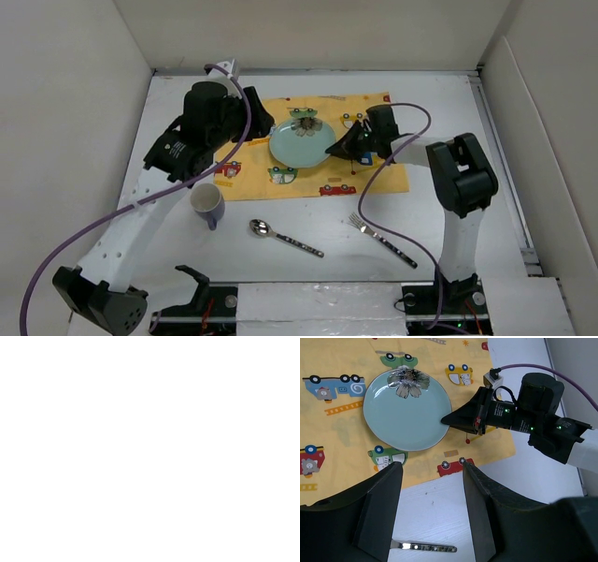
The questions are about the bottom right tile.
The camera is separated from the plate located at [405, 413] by 0.454m.
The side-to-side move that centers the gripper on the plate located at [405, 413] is 0.071m to the left.
